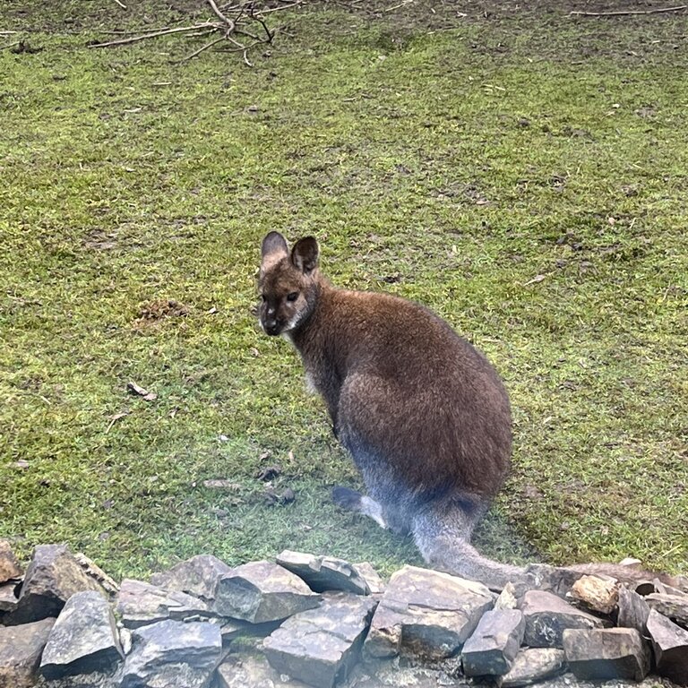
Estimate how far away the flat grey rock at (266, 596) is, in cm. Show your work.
Opposite edges: (214, 611), (320, 594)
Real span ≈ 26.4 cm
Span in pixels = √((320 − 214)² + (611 − 594)²) = 107 px
Focal length ≈ 860 px
Distance from the camera = focal length × real span / span in pixels = 860 × 26.4 / 107 = 212.2 cm
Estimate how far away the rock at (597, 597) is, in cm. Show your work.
Opposite edges: (569, 594), (618, 594)
Real span ≈ 12.5 cm
Span in pixels = 618 − 569 = 49 px
Distance from the camera = focal length × real span / span in pixels = 860 × 12.5 / 49 = 219.4 cm
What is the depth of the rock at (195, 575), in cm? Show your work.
Opposite edges: (150, 576), (214, 595)
Real span ≈ 18.0 cm
Span in pixels = √((214 − 150)² + (595 − 576)²) = 67 px
Distance from the camera = focal length × real span / span in pixels = 860 × 18.0 / 67 = 231.0 cm
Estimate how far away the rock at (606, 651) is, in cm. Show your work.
Opposite edges: (564, 653), (649, 653)
Real span ≈ 19.5 cm
Span in pixels = 649 − 564 = 85 px
Distance from the camera = focal length × real span / span in pixels = 860 × 19.5 / 85 = 197.3 cm
